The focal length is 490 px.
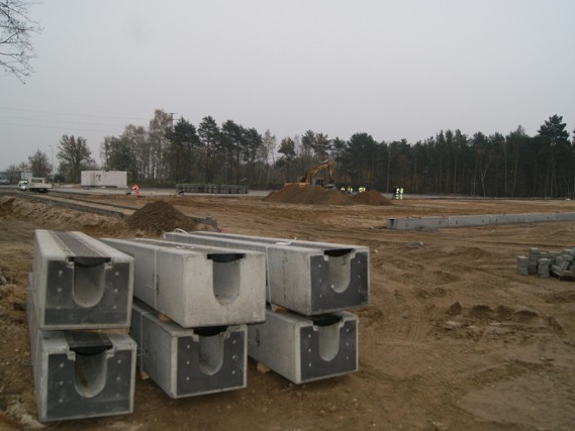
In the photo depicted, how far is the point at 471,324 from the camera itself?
23.8 feet

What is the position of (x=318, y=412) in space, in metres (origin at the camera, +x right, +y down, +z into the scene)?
(0.28, 1.76, 4.34)

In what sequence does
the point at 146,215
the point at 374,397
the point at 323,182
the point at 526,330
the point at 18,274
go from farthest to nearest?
the point at 323,182 > the point at 146,215 > the point at 18,274 > the point at 526,330 > the point at 374,397

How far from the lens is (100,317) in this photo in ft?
12.9

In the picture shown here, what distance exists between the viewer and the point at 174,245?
516cm

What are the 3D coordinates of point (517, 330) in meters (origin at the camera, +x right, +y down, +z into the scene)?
(3.34, 1.67, 6.98)

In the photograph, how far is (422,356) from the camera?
5.90 metres

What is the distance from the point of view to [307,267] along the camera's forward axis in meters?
4.45

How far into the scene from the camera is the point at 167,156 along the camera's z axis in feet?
246

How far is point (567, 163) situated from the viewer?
231 feet

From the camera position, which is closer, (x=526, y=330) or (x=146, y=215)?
(x=526, y=330)

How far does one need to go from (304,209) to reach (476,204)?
19.7 metres

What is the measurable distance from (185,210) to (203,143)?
5111 cm

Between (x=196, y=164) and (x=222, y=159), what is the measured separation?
4100mm

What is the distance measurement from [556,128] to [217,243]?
76.5 m

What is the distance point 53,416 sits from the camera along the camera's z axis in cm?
371

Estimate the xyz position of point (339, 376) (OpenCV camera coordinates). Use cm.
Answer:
(54, 169, 507)

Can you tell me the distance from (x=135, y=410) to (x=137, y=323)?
3.34 feet

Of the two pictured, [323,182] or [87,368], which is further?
[323,182]

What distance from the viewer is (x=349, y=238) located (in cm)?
1742

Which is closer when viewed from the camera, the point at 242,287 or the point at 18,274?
the point at 242,287

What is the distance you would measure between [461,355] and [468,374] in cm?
63

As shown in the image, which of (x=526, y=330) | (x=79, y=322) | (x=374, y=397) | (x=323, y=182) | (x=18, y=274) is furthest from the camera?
(x=323, y=182)
